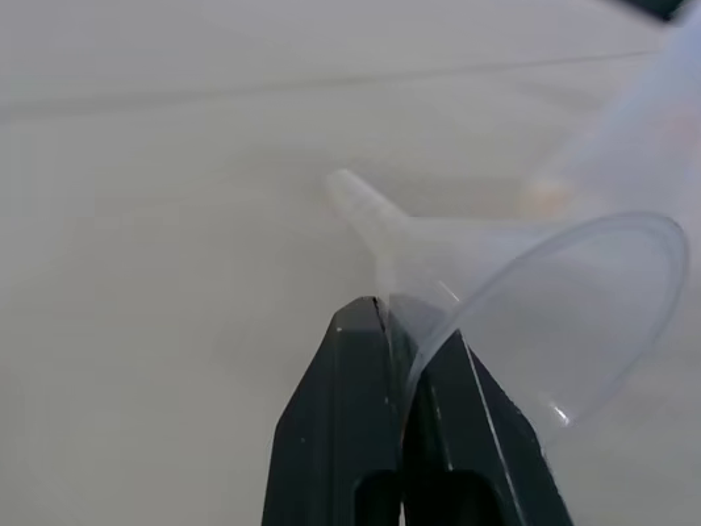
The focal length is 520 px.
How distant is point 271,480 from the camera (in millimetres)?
60

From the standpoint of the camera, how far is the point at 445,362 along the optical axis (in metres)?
0.070

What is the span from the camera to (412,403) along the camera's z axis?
6.8 cm

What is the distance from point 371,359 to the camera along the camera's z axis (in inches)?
2.70

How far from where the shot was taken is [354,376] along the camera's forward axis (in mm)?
66

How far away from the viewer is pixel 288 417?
2.50 inches

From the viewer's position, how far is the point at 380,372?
6.7 centimetres

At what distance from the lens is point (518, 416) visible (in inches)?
2.53

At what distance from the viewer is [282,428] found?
0.063 m
